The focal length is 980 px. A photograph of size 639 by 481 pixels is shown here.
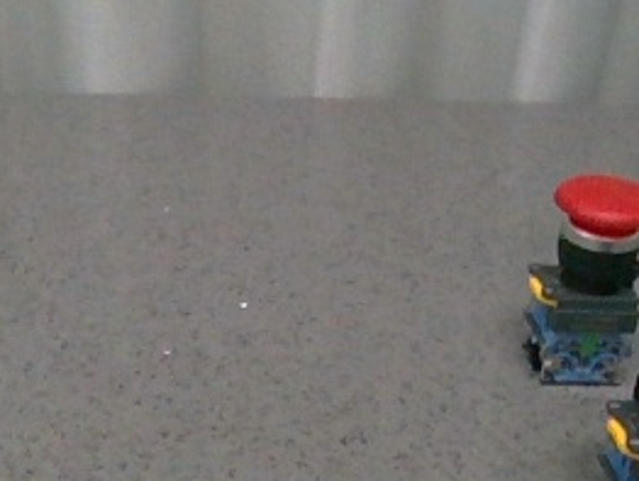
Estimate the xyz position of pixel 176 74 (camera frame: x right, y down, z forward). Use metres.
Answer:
(-0.102, -0.117, 0.688)

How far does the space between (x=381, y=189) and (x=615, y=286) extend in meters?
0.195

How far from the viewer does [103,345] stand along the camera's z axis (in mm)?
390

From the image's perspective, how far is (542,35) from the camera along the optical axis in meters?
0.690

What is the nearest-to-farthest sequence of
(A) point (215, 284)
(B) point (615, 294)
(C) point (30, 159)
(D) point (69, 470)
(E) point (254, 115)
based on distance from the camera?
1. (D) point (69, 470)
2. (B) point (615, 294)
3. (A) point (215, 284)
4. (C) point (30, 159)
5. (E) point (254, 115)

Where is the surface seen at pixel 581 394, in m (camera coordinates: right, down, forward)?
(0.100, 0.060, 0.386)

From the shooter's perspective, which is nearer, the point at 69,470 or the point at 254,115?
the point at 69,470

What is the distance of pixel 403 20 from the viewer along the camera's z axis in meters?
0.684

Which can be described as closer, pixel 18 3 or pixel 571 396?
pixel 571 396

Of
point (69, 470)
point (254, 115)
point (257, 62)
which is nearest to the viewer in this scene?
point (69, 470)

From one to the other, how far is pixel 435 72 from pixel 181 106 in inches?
7.25

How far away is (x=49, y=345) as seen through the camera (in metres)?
0.387

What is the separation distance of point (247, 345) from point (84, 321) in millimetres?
71

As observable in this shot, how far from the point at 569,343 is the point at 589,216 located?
2.06 inches

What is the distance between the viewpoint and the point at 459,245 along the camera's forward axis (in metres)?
0.493

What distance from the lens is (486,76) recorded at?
708mm

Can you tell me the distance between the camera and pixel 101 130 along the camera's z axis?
23.73 inches

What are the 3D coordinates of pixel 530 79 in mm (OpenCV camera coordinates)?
(145, -111, 704)

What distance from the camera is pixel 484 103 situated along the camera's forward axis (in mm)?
687

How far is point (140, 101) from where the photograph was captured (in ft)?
2.156

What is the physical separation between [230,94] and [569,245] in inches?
14.91

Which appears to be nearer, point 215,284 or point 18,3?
point 215,284

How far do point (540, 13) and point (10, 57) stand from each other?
36.8 cm
